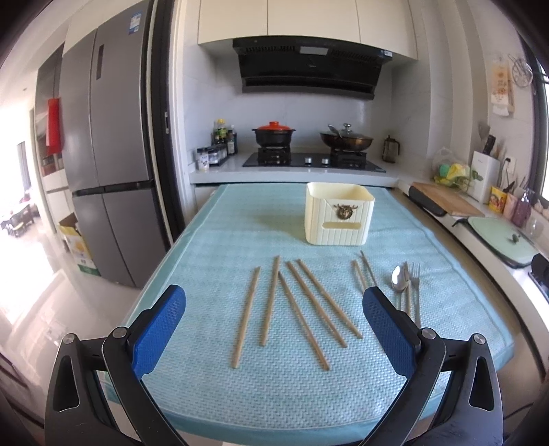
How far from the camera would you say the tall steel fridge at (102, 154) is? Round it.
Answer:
approx. 82 centimeters
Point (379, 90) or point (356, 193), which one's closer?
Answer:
point (356, 193)
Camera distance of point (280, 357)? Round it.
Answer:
approx. 26 centimeters
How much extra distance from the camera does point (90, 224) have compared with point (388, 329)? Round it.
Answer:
approx. 97 centimeters
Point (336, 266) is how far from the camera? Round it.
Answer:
approx. 44 centimeters
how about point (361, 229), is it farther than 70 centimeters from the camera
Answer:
no
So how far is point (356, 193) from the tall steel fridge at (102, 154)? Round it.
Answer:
approx. 122 centimeters
